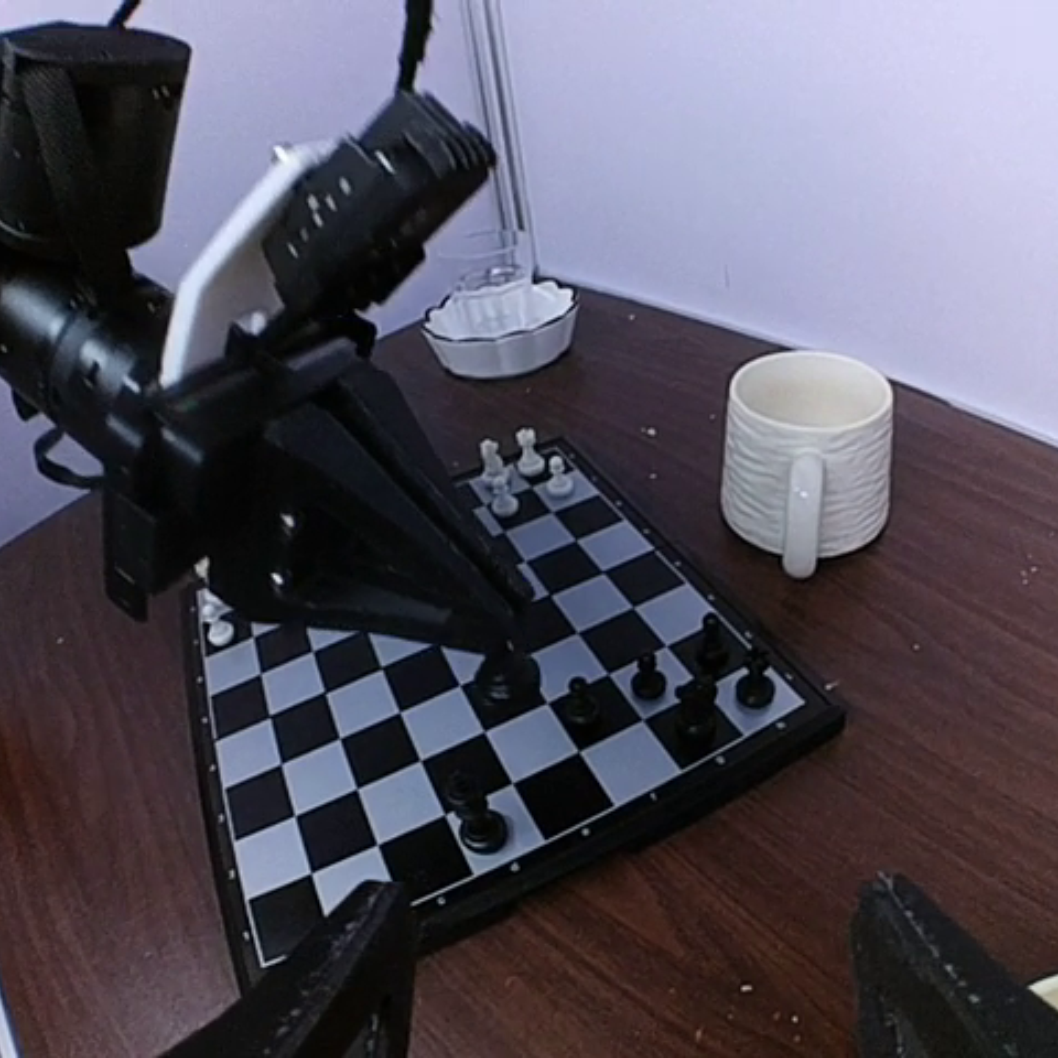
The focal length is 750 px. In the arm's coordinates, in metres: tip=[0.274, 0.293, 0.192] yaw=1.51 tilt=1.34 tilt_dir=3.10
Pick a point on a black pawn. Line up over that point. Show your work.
Black pawn: pixel (754, 693)
Where the gripper would land: below the image
Error right in the image ≈ 0.040 m
Error up in the image ≈ 0.170 m
Image right, in the arm's axes = (cos(yaw), sin(yaw)) = (cos(1.51), sin(1.51)) = (0.061, 0.998)
Image up, in the arm's axes = (-sin(yaw), cos(yaw)) = (-0.998, 0.061)
Move = error right × image right + error up × image up = 0.040 × (0.061, 0.998) + 0.170 × (-0.998, 0.061) = (-0.167, 0.050) m
Goal = tip + move = (0.274, 0.293) + (-0.167, 0.050) = (0.107, 0.343) m
Distance to move = √((-0.167)² + 0.050²) = 0.174 m
Lined up before moving (within 0.02 m)? 0.174 ≥ 0.02, so no
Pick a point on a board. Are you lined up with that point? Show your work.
Board: pixel (333, 737)
Where the gripper would land: below the image
Error right in the image ≈ -0.155 m
Error up in the image ≈ 0.159 m
Image right, in the arm's axes = (cos(yaw), sin(yaw)) = (cos(1.51), sin(1.51)) = (0.061, 0.998)
Image up, in the arm's axes = (-sin(yaw), cos(yaw)) = (-0.998, 0.061)
Move = error right × image right + error up × image up = -0.155 × (0.061, 0.998) + 0.159 × (-0.998, 0.061) = (-0.168, -0.145) m
Goal = tip + move = (0.274, 0.293) + (-0.168, -0.145) = (0.106, 0.148) m
Distance to move = √((-0.168)² + (-0.145)²) = 0.222 m
Lined up (within 0.02 m)? 0.222 ≥ 0.02, so no
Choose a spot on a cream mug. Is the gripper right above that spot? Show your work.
Cream mug: pixel (810, 430)
Where the gripper would land: below the image
Error right in the image ≈ 0.083 m
Error up in the image ≈ 0.278 m
Image right, in the arm's axes = (cos(yaw), sin(yaw)) = (cos(1.51), sin(1.51)) = (0.061, 0.998)
Image up, in the arm's axes = (-sin(yaw), cos(yaw)) = (-0.998, 0.061)
Move = error right × image right + error up × image up = 0.083 × (0.061, 0.998) + 0.278 × (-0.998, 0.061) = (-0.272, 0.100) m
Goal = tip + move = (0.274, 0.293) + (-0.272, 0.100) = (0.002, 0.393) m
Distance to move = √((-0.272)² + 0.100²) = 0.290 m
Lined up (within 0.02 m)? 0.290 ≥ 0.02, so no
